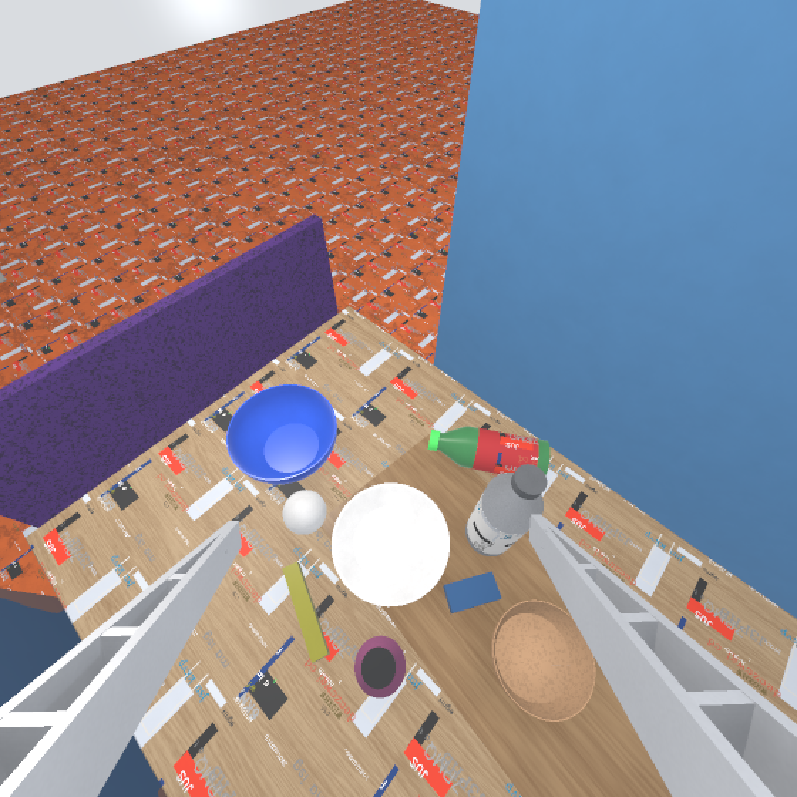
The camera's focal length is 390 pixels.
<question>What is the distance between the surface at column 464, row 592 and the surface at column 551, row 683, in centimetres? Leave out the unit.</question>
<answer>12.7</answer>
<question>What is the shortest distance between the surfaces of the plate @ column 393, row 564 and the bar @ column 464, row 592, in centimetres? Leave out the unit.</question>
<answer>0.8</answer>
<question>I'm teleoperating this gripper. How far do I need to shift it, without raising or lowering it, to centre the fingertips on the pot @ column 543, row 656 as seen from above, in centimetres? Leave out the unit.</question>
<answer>16.5</answer>
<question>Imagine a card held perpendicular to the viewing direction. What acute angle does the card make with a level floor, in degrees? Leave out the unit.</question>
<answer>33</answer>
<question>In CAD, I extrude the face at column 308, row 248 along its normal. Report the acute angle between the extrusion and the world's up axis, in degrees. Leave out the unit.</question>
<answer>90</answer>
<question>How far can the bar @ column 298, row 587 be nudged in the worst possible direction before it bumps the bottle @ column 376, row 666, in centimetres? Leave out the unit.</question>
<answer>3.8</answer>
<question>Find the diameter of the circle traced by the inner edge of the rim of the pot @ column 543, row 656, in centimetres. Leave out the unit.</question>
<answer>10.5</answer>
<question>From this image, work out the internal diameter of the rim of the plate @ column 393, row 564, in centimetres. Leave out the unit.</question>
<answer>14.6</answer>
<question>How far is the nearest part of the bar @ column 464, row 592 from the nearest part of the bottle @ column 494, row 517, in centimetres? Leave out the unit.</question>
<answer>2.0</answer>
